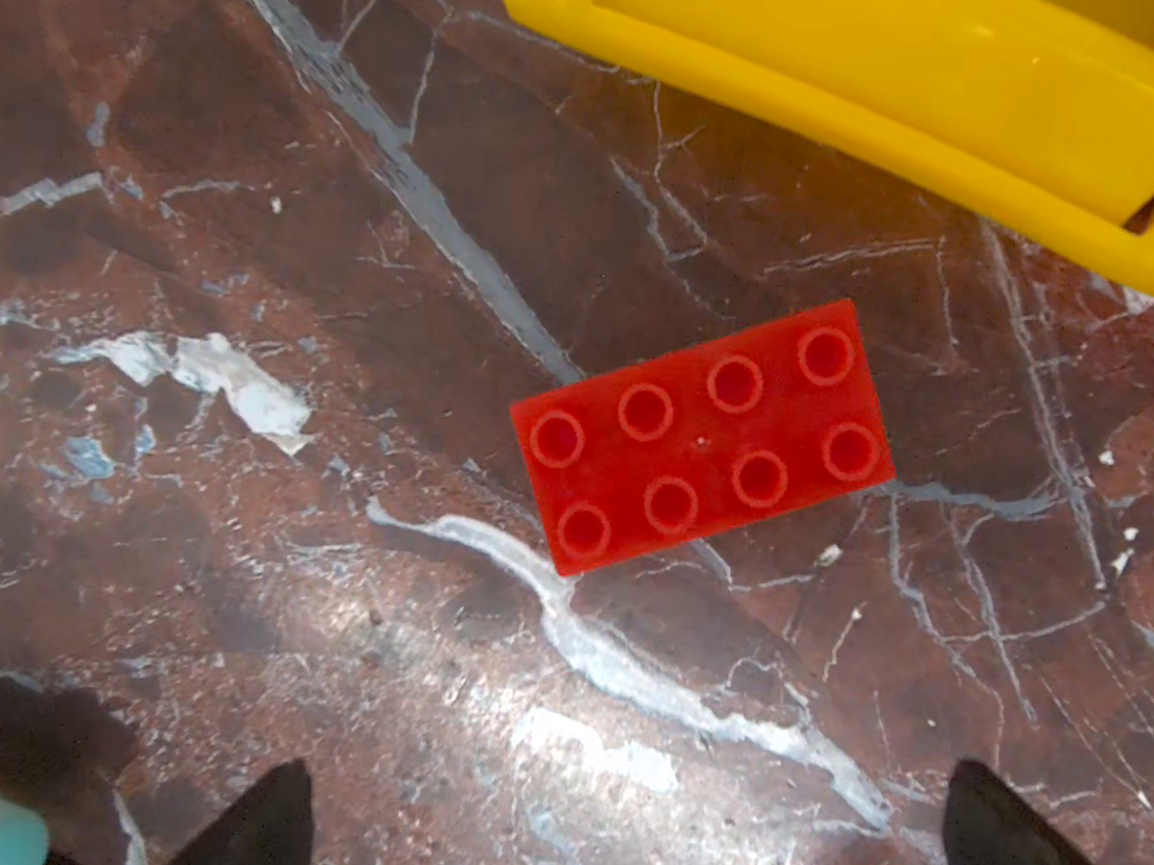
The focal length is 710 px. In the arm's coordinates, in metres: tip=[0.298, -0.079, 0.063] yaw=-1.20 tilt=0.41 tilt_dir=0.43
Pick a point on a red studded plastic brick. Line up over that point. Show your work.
Red studded plastic brick: pixel (723, 436)
Going straight down, the gripper lands at: (622, 644)
Gap right in the image ≈ 0.018 m
Gap up in the image ≈ 0.044 m
Image right, in the arm's axes = (cos(yaw), sin(yaw)) = (cos(-1.20), sin(-1.20)) = (0.362, -0.932)
Image up, in the arm's axes = (-sin(yaw), cos(yaw)) = (0.932, 0.362)
Move = gap right · image right + gap up · image up = 0.018 · (0.362, -0.932) + 0.044 · (0.932, 0.362) = (0.048, -0.001) m
New position = tip + move = (0.298, -0.079) + (0.048, -0.001) = (0.346, -0.080) m
Distance to move = √(0.048² + (-0.001)²) = 0.048 m
Already lined up (within 0.02 m)? 0.048 ≥ 0.02, so no
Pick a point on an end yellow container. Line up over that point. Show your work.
End yellow container: pixel (1115, 1)
Going straight down, the gripper lands at: (622, 644)
Gap right in the image ≈ 0.094 m
Gap up in the image ≈ 0.120 m
Image right, in the arm's axes = (cos(yaw), sin(yaw)) = (cos(-1.20), sin(-1.20)) = (0.362, -0.932)
Image up, in the arm's axes = (-sin(yaw), cos(yaw)) = (0.932, 0.362)
Move = gap right · image right + gap up · image up = 0.094 · (0.362, -0.932) + 0.120 · (0.932, 0.362) = (0.146, -0.044) m
New position = tip + move = (0.298, -0.079) + (0.146, -0.044) = (0.444, -0.123) m
Distance to move = √(0.146² + (-0.044)²) = 0.152 m
Already lined up (within 0.02 m)? 0.152 ≥ 0.02, so no
